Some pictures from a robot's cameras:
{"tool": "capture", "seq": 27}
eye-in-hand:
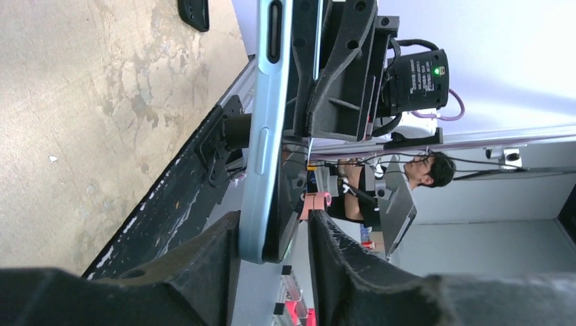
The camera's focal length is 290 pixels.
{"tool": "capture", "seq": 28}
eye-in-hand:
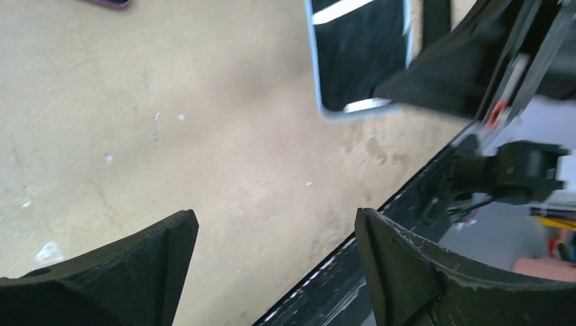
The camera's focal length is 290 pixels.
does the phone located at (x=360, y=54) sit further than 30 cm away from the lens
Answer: No.
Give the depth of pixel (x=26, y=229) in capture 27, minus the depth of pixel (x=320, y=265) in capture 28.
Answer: -14.7 cm.
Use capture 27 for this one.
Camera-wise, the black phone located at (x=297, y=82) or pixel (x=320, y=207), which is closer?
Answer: The black phone located at (x=297, y=82).
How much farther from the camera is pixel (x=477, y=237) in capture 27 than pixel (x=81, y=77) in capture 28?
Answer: 295.3 cm.
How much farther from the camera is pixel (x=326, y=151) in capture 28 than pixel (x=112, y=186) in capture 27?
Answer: 7.0 cm.
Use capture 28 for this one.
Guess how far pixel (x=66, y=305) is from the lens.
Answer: 6.2 cm.
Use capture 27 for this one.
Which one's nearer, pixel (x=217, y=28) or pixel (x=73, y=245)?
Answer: Pixel (x=73, y=245).
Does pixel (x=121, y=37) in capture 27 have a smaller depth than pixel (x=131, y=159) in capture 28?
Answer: No.
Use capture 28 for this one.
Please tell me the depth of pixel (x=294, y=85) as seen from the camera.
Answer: 34.4 cm.
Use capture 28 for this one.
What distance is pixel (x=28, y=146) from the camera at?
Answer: 21.7 cm.
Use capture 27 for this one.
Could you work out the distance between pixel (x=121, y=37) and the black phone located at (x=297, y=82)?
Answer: 27.1 cm.
